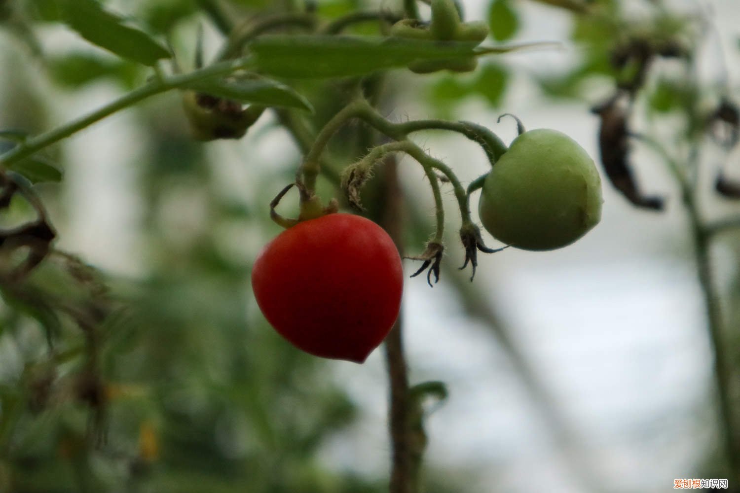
**Question:** From where this photo was taken, how far away is the green leaf at [347, 53]? Roughly is fine. Write numbers in words.
**Answer:** twenty-three centimetres

**Question:** Work out how far the spot at [32, 238] is from the camera's viewpoint. Roughly is fine. Write numbers in words.
**Answer:** twenty-six centimetres

**Question:** In this picture, how far from the camera is the dried curled leaf at [620, 154]? Roughly is fine. Write numbers in words.
**Answer:** thirty-six centimetres

**Question:** Which is the more faraway one, the spot at [398, 398] or the green tomato at [541, 192]?
**Answer:** the spot at [398, 398]

**Question:** Please report the distance between the lens and the red tomato at [330, 286]. Roughly is fine. Write numbers in words.
**Answer:** twenty-six centimetres

**Question:** Depth estimate for the tomato calyx at [306, 206], please. Roughly is fine. Write numbers in words.
**Answer:** twenty-eight centimetres

**Question:** Check whether the distance from the camera to the spot at [75, 15] exceeds 33 centimetres. Return a boolean.
**Answer:** false

